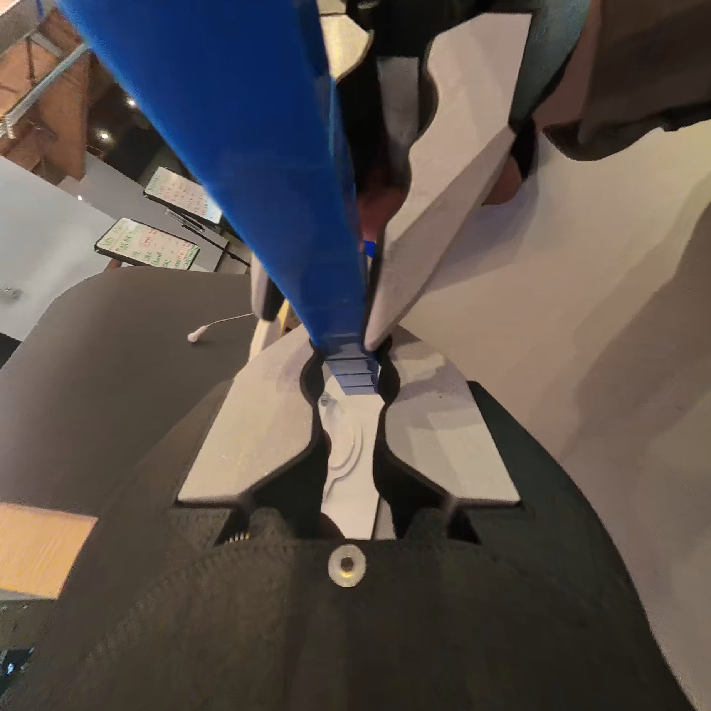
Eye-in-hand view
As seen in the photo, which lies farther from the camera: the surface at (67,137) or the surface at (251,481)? the surface at (67,137)
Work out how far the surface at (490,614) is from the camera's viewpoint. 1.8 inches
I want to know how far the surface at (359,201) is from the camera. 5.5 inches
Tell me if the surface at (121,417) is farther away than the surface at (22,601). no
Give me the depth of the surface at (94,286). 16.5 inches
